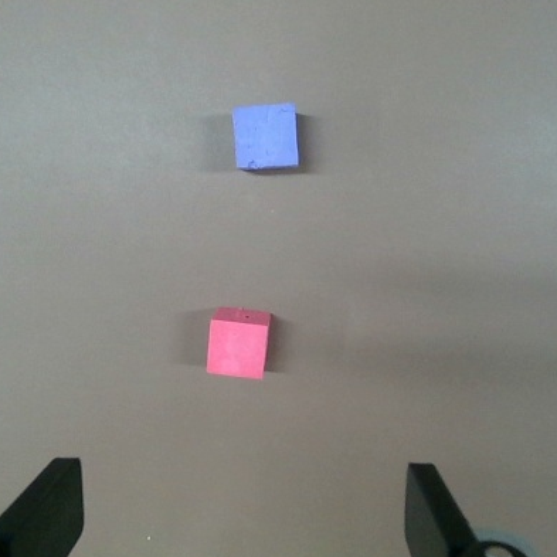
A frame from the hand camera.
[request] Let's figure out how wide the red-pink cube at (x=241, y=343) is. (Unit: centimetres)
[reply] 6.2
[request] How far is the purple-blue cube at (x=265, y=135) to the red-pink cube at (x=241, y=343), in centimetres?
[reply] 21.2
